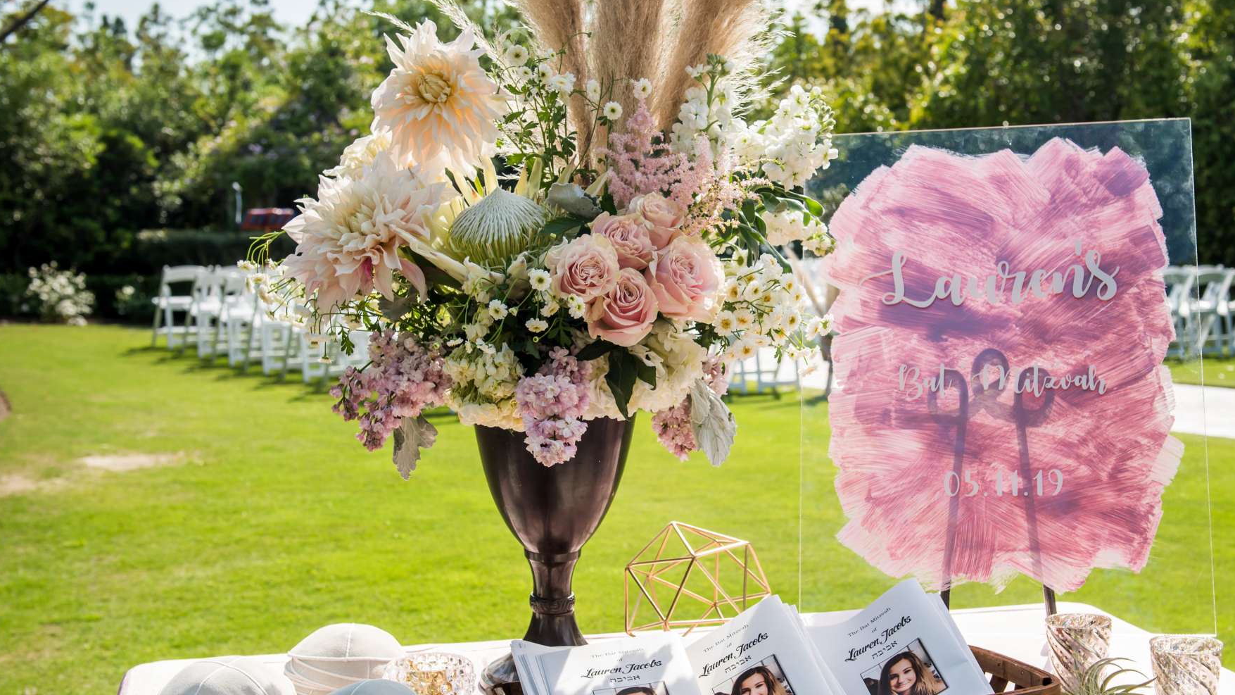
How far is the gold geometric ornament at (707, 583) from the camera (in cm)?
207.4
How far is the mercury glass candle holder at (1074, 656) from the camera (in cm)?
163.7
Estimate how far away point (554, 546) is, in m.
1.623
